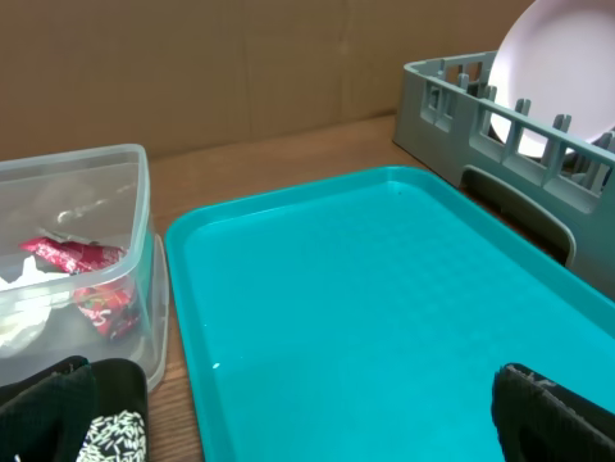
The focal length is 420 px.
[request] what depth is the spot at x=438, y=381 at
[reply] About 10.9 in.
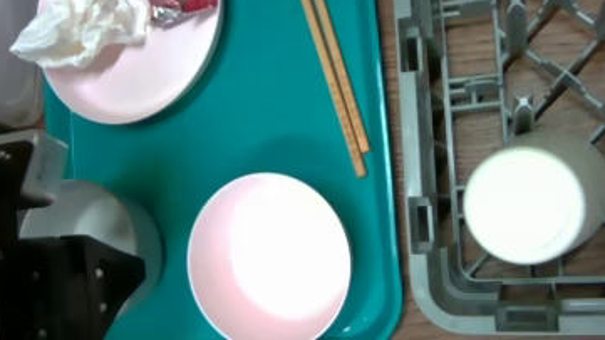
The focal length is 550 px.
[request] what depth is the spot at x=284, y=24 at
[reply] About 16.6 in.
